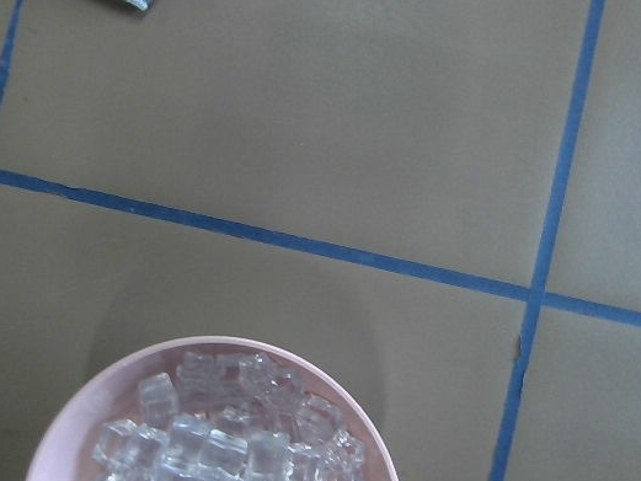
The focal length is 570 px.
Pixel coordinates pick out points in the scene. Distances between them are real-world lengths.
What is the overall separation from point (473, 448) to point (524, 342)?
82 millimetres

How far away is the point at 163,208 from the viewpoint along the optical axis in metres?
0.398

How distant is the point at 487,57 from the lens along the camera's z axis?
40.9 cm

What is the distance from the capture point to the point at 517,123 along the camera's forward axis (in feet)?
1.343

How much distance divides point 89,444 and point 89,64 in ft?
0.845

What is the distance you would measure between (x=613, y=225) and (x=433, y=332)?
148 mm

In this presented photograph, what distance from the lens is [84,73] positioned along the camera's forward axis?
1.302 feet

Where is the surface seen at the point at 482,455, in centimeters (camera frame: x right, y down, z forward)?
(11.2, 14.9, 40.4)

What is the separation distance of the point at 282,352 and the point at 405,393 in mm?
137

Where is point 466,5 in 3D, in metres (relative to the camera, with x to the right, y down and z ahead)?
(0.105, -0.169, 0.410)

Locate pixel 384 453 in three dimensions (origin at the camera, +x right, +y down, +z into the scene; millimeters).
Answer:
(33, 111, 302)

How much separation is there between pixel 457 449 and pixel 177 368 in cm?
20.1

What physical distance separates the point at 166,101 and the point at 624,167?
1.079 ft

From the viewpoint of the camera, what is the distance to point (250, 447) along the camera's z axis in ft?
1.107

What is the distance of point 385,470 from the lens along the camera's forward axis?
1.007 ft

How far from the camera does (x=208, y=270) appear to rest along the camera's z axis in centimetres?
39.8

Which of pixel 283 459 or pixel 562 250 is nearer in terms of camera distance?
pixel 283 459

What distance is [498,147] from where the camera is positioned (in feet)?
1.340

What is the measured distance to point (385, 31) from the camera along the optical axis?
1.334ft

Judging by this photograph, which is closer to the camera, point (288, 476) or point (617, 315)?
point (288, 476)
